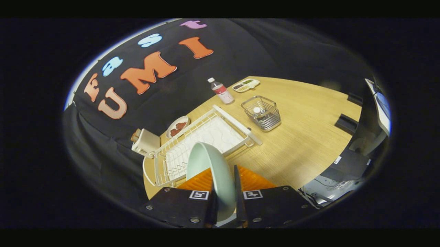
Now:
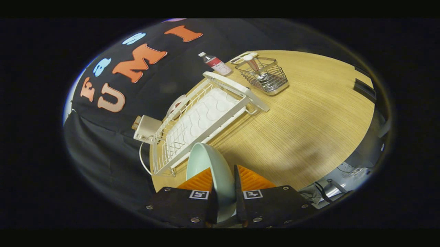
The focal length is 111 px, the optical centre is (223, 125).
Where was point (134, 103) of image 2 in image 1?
[135, 114]
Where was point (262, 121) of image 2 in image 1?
[255, 152]
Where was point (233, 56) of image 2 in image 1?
[236, 81]
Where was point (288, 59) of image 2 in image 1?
[285, 91]
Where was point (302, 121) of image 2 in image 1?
[286, 154]
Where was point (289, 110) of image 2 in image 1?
[277, 145]
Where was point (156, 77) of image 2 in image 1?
[161, 92]
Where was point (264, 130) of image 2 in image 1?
[256, 159]
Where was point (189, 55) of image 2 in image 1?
[197, 73]
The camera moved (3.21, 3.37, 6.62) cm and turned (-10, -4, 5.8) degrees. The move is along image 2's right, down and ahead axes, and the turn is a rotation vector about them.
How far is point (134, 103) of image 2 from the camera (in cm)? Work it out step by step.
Match in image 1: (135, 114)
Lens distortion: too large to triangulate
Depth by eye ≈ 62.3 cm
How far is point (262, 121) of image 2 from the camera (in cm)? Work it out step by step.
Match in image 1: (255, 152)
Lens distortion: too large to triangulate
Depth by eye ≈ 22.8 cm
